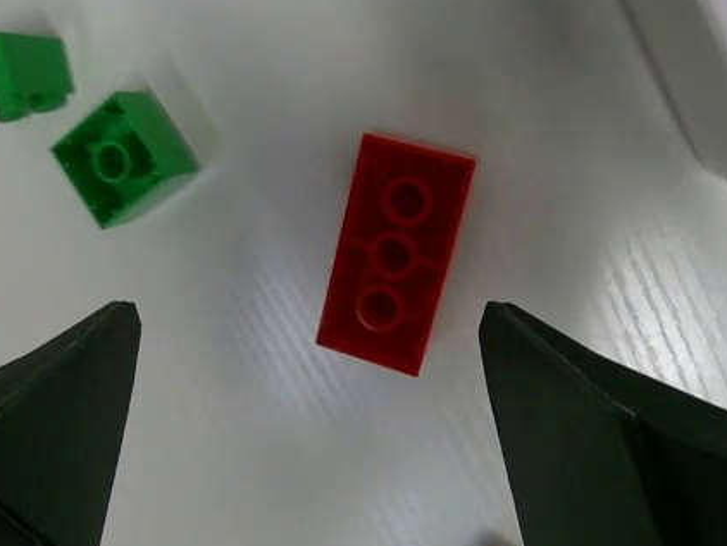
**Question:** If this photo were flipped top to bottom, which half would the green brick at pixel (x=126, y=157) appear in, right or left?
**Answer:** Left

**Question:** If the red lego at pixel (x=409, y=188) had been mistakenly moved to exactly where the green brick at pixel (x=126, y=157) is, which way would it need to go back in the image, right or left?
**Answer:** Right

